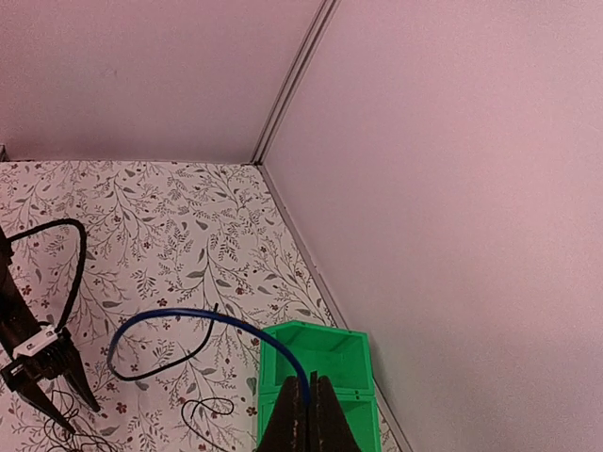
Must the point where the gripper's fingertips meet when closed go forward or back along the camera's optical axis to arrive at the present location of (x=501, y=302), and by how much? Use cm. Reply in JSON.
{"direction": "forward", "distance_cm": 29.1}

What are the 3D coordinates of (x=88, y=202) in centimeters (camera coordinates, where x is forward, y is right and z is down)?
(56.9, -44.9, -4.4)

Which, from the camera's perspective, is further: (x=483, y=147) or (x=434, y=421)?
(x=434, y=421)

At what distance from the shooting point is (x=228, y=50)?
666 millimetres

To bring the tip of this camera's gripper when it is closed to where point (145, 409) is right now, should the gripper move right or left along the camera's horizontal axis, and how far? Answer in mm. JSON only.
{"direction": "left", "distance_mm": 229}

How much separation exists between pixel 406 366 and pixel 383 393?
0.09 meters

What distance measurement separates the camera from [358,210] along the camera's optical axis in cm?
62.6

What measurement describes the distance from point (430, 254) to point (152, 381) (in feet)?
1.57

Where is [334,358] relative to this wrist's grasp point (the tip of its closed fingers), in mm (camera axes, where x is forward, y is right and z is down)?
(477, 59, 202)

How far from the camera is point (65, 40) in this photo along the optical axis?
466 millimetres

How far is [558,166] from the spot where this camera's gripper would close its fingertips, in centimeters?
41.3

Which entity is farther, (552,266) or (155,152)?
(155,152)

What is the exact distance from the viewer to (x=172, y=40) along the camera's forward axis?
0.59 meters

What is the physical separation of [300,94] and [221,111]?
208mm

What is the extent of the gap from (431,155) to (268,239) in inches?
15.81

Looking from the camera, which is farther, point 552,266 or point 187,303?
point 187,303

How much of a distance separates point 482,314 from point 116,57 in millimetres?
848

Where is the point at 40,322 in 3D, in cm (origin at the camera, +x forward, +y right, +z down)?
(37.4, -41.4, 15.6)

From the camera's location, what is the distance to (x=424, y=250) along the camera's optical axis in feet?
1.64

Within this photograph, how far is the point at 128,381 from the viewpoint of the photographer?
1.279ft

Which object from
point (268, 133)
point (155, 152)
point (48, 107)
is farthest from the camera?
point (268, 133)

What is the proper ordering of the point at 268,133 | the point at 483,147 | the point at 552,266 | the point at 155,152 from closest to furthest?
the point at 552,266, the point at 483,147, the point at 155,152, the point at 268,133

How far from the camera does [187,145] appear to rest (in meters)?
0.82

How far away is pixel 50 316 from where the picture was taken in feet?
1.28

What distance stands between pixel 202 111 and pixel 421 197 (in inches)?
22.75

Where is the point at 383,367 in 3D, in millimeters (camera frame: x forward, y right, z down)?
(570, 157, 280)

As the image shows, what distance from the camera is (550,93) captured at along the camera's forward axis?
311 mm
